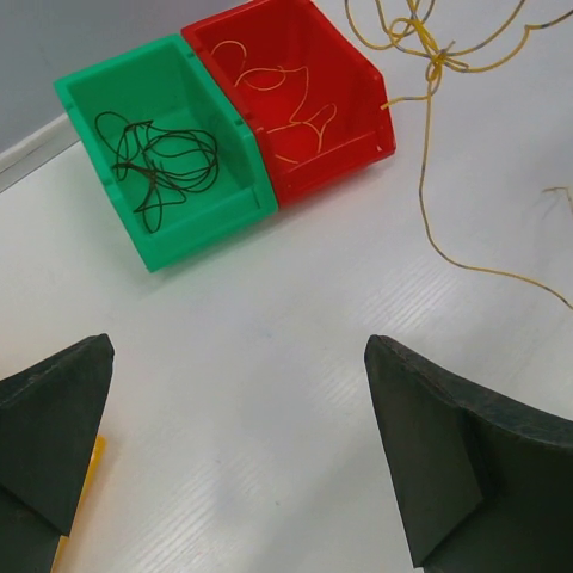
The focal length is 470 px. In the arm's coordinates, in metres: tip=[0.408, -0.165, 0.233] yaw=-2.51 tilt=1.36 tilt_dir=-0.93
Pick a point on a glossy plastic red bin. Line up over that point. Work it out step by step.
Glossy plastic red bin: at (270, 35)
Where the gripper would land: (269, 449)
Gap right in the picture: about 0.012 m
Gap up in the picture: about 0.372 m
Picture right, in the arm's axes = (cos(yaw), sin(yaw)) = (cos(-2.51), sin(-2.51)) = (-0.807, -0.590)
Picture up, in the arm's axes = (-sin(yaw), cos(yaw)) = (0.590, -0.807)
Move = gap right * picture right + gap up * picture up = 0.012 * (-0.807, -0.590) + 0.372 * (0.590, -0.807) = (0.210, -0.307) m
Target = tip + move = (0.408, -0.165) + (0.210, -0.307) = (0.618, -0.472) m
Length of the move = sqrt(0.210^2 + (-0.307)^2) = 0.372 m
Lined up to begin with (within 0.02 m)? 0.372 >= 0.02, so no
